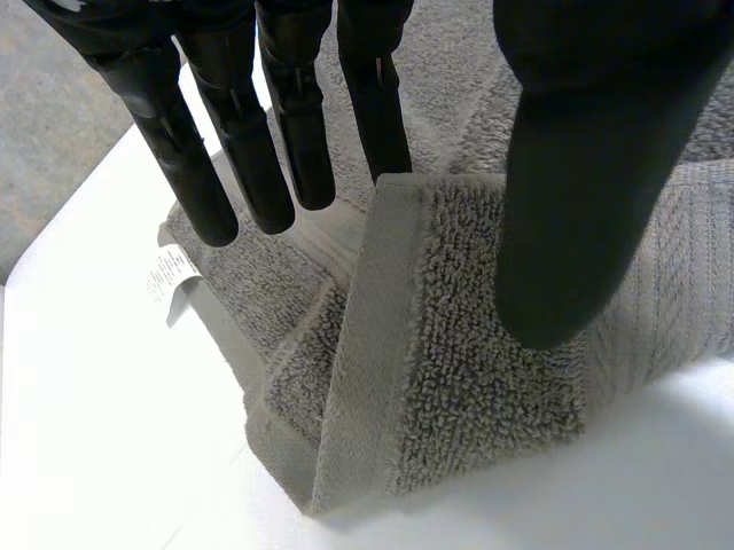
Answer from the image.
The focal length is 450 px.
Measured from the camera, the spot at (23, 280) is 531 millimeters away.
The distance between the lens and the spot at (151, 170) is 470 millimeters.
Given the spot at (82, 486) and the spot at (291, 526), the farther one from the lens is the spot at (82, 486).
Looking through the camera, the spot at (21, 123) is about 535 millimeters away.
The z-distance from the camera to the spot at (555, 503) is 129 millimeters.
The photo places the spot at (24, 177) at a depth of 557 millimeters.
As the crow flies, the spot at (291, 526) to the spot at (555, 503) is 100 millimeters.
